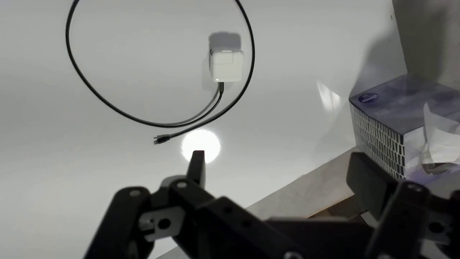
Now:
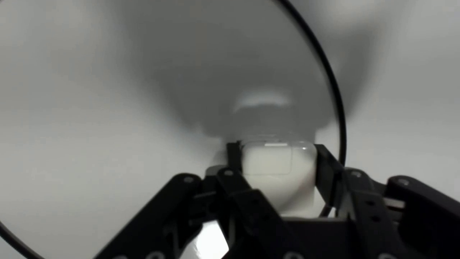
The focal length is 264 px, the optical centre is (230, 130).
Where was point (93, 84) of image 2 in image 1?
[133, 23]
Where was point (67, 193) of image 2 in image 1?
[126, 77]
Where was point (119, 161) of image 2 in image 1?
[149, 61]
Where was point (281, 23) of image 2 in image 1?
out of view
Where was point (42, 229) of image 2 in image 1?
[116, 95]
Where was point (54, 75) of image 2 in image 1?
[114, 19]
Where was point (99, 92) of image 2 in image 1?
[136, 27]
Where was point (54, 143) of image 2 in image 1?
[117, 53]
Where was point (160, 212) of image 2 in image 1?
on the gripper
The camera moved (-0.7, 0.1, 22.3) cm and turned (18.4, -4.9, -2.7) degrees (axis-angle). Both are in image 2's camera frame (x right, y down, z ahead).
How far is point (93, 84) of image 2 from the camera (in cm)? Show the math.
In image 1: (133, 23)
Lens distortion: small
With the camera's turn undone = (133, 23) rotated by (-18.4, 4.9, 2.7) degrees = (167, 111)
Disparity in x = 167 - 93 = 74 px
Pixels from centre = 167 - 230 = -63 px
Depth = (focal length · move right - pixels from centre · move ahead) / disparity = (264 · (-0.7) - (-63) · 22.3) / 74 = (-184.8 - (-1404.9)) / 74 = 1220.1 / 74 = 16.5 cm
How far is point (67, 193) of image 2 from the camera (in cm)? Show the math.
In image 1: (126, 77)
Lens distortion: small
With the camera's turn undone = (126, 77) rotated by (-18.4, 4.9, 2.7) degrees = (153, 159)
Disparity in x = 153 - 67 = 86 px
Pixels from centre = 153 - 230 = -77 px
Depth = (focal length · move right - pixels from centre · move ahead) / disparity = (264 · (-0.7) - (-77) · 22.3) / 86 = (-184.8 - (-1717.1)) / 86 = 1532.3 / 86 = 17.8 cm
